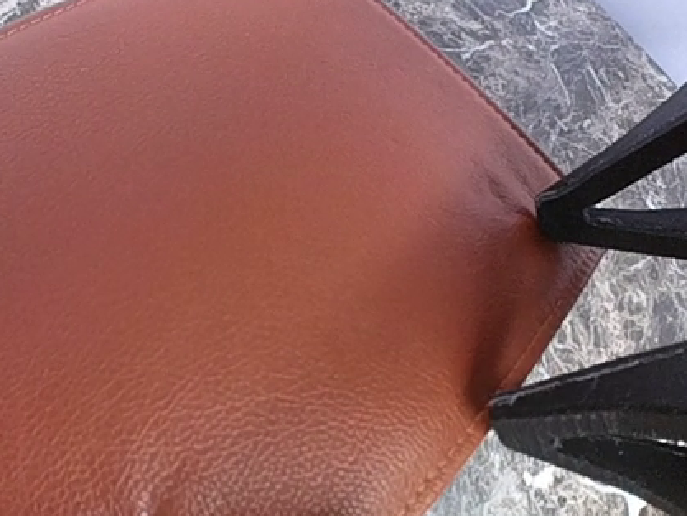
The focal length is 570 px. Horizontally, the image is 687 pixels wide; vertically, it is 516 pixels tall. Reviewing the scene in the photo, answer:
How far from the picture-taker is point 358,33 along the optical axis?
180 mm

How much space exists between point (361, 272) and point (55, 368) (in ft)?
0.239

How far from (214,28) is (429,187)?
0.079m

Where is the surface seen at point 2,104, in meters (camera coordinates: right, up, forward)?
(-0.085, 0.039, 0.120)

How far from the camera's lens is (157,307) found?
0.369 ft

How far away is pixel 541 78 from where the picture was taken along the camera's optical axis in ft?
1.243

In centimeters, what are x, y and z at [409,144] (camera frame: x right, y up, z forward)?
(1.9, 3.3, 16.2)

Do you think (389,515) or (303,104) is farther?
(303,104)

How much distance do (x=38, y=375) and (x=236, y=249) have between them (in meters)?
0.051

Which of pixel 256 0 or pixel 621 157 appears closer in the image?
pixel 621 157

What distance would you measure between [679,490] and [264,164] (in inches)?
4.92

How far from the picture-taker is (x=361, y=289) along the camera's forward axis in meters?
0.133

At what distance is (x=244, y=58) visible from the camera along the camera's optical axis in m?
0.155

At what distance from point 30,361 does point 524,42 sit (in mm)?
405

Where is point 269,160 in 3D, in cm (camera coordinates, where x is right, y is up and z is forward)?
(-1.8, 2.5, 14.0)

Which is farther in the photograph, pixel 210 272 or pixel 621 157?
pixel 621 157

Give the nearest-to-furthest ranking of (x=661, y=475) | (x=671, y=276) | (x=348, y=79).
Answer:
(x=661, y=475) → (x=348, y=79) → (x=671, y=276)

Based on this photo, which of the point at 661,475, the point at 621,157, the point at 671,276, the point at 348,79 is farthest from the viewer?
the point at 671,276

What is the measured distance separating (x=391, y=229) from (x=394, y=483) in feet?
0.206

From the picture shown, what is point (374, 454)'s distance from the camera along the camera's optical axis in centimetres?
11.7

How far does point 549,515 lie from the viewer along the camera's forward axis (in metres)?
0.224

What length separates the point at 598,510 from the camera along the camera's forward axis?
23.5 cm

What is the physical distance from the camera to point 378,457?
11.7 centimetres
